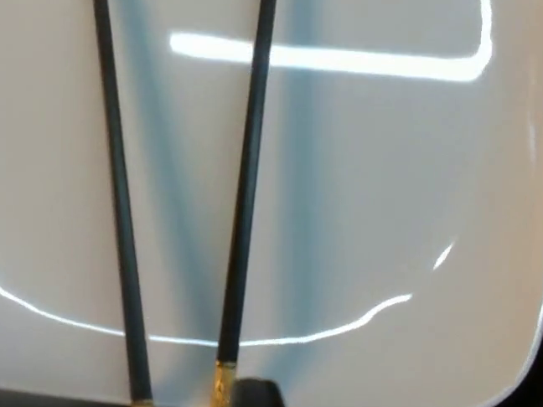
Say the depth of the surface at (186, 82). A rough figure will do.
Approximately 273 mm.
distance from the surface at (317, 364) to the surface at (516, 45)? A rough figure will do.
Approximately 133 mm.
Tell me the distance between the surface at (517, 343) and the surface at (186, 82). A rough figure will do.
Approximately 145 mm.
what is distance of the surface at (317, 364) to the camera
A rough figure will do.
Approximately 268 mm.
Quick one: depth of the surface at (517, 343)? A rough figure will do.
Approximately 263 mm.
